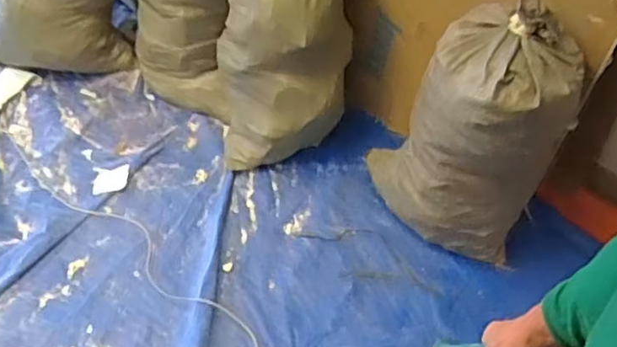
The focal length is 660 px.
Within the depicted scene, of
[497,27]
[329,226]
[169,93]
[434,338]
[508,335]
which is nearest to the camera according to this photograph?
[508,335]

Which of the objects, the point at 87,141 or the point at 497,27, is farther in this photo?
the point at 87,141

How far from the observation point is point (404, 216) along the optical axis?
168.0 cm

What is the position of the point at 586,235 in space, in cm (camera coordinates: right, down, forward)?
(73.4, 16.4, 173.0)

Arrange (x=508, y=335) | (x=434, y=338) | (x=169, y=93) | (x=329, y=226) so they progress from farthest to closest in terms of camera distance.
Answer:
(x=169, y=93)
(x=329, y=226)
(x=434, y=338)
(x=508, y=335)

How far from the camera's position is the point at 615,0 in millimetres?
1359

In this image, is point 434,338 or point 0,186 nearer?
point 434,338

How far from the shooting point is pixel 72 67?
78.70 inches

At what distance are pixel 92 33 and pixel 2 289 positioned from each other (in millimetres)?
747

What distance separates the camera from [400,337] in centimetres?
156.0

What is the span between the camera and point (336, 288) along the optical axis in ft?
5.41

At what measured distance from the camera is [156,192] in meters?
1.78

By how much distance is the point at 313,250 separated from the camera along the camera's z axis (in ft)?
5.54

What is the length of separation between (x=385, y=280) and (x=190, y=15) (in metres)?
0.86

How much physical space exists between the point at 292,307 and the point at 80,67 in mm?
989

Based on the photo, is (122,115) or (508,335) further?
(122,115)

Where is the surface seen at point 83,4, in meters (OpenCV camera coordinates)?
(-0.620, -0.467, 1.840)

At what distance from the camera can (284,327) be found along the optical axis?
1586 millimetres

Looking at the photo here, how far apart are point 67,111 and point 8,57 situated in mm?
244

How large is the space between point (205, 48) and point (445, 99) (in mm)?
741

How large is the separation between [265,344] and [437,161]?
582mm

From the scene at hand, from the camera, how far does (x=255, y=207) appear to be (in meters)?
1.75

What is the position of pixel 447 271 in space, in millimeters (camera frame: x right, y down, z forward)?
(346, 245, 1644)
